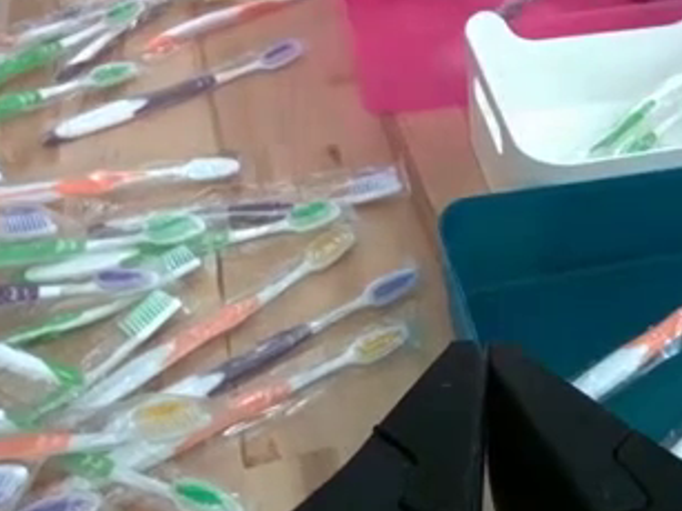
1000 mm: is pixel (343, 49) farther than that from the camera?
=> No
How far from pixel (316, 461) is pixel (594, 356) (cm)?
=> Approximately 14.9 cm
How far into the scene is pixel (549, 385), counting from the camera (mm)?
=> Approximately 86 mm
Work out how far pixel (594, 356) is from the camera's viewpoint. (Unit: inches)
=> Approximately 14.2 in
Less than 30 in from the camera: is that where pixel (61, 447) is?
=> Yes
